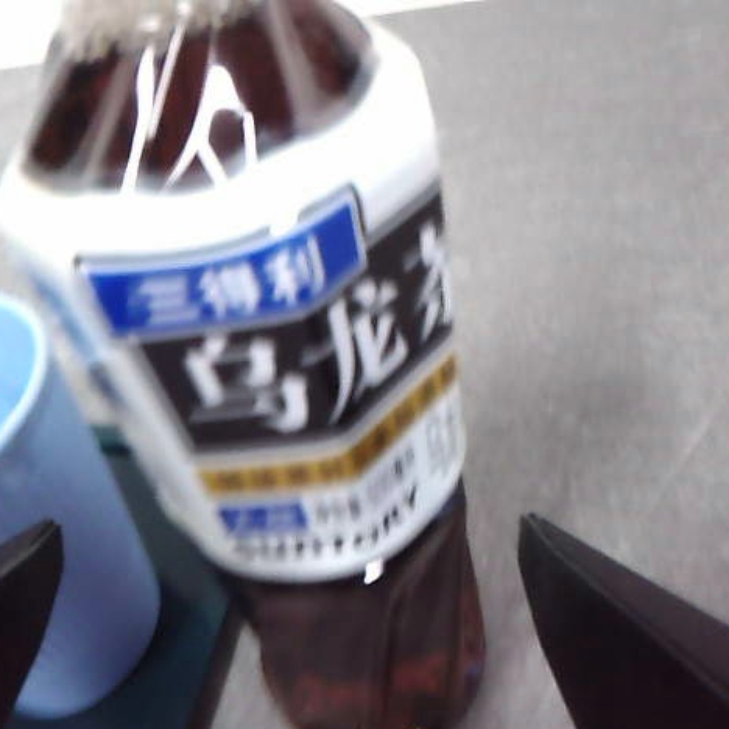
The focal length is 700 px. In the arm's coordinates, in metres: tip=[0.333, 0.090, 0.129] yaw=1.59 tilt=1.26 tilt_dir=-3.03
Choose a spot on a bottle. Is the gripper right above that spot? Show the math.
Bottle: at (220, 209)
Going straight down, the gripper lands at: (295, 540)
Error right in the image ≈ 0.010 m (as if seen from straight overhead; perspective puts the point's pixel left of the landing spot)
Error up in the image ≈ -0.005 m (as if seen from straight overhead; perspective puts the point's pixel above the landing spot)
Image right, in the arm's axes = (cos(yaw), sin(yaw)) = (cos(1.59), sin(1.59)) = (-0.019, 1.000)
Image up, in the arm's axes = (-sin(yaw), cos(yaw)) = (-1.000, -0.019)
Move = error right × image right + error up × image up = 0.010 × (-0.019, 1.000) + (-0.005) × (-1.000, -0.019) = (0.005, 0.010) m
Goal = tip + move = (0.333, 0.090) + (0.005, 0.010) = (0.338, 0.100) m
Distance to move = √(0.005² + 0.010²) = 0.011 m
Lined up (within 0.02 m)? 0.011 < 0.02, so yes
